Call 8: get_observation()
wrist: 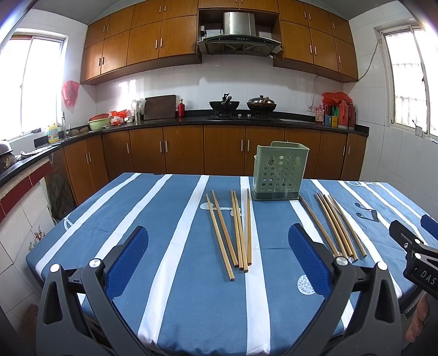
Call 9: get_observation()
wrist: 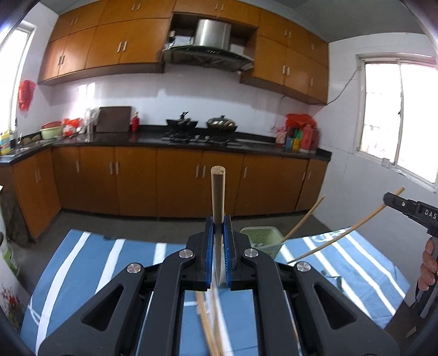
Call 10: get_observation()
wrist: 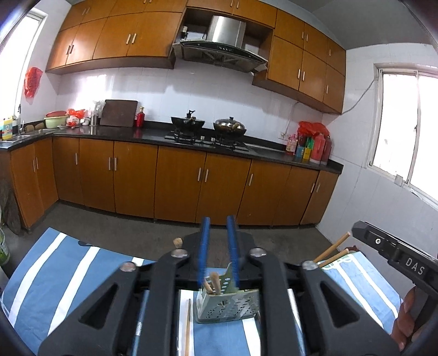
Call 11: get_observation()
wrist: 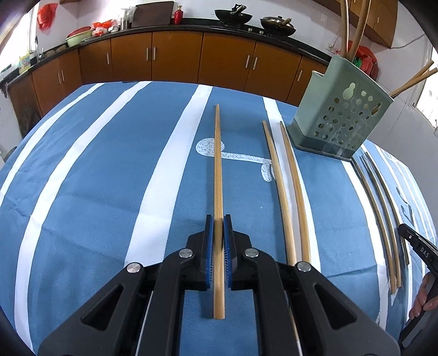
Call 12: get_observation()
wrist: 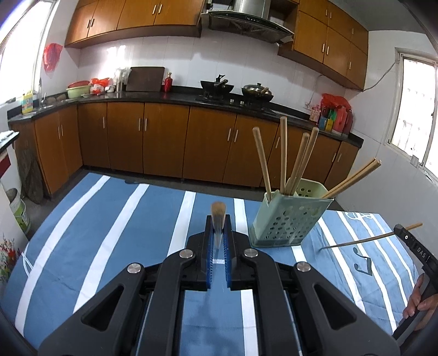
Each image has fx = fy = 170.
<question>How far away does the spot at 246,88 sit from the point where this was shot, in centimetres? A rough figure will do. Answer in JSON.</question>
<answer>{"estimate_cm": 140}</answer>
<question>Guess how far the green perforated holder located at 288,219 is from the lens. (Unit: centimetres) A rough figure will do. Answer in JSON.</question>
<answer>{"estimate_cm": 29}</answer>
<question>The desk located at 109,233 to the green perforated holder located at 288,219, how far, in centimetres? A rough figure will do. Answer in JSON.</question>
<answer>{"estimate_cm": 35}</answer>
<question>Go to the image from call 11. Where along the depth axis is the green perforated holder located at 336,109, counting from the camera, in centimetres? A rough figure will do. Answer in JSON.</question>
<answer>{"estimate_cm": 16}</answer>
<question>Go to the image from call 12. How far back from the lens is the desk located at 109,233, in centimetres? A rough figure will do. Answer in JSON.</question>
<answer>{"estimate_cm": 27}</answer>
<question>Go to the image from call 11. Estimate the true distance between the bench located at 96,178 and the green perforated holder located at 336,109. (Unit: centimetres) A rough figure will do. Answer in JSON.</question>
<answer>{"estimate_cm": 28}</answer>
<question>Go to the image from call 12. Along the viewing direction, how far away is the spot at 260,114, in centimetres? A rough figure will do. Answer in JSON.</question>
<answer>{"estimate_cm": 129}</answer>
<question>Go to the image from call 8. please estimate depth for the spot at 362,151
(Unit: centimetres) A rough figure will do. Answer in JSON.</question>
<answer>{"estimate_cm": 147}</answer>
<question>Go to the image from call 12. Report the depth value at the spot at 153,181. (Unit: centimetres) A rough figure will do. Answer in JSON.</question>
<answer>{"estimate_cm": 152}</answer>
